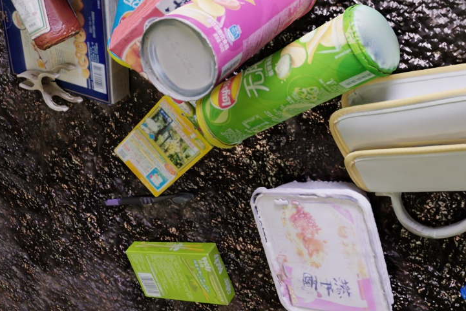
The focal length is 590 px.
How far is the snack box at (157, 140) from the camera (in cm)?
76.2
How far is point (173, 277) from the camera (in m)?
0.84
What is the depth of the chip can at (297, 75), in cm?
60.1
